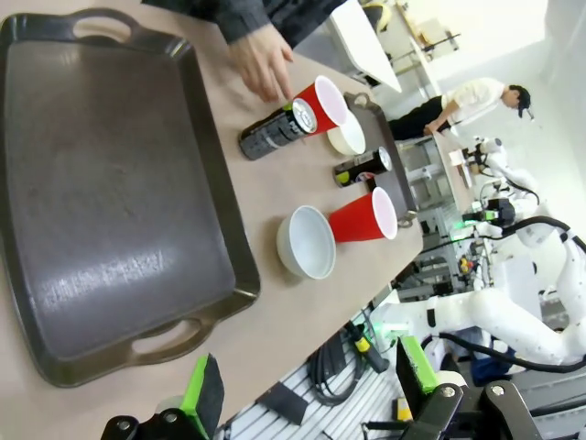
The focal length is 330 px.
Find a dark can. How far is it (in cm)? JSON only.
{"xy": [371, 164], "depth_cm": 62.9}
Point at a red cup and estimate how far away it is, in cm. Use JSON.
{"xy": [322, 95], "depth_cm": 49.6}
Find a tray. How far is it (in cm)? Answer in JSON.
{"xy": [124, 243], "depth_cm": 31.9}
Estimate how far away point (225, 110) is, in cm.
48.4
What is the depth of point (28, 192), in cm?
24.4
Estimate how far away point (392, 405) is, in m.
0.990
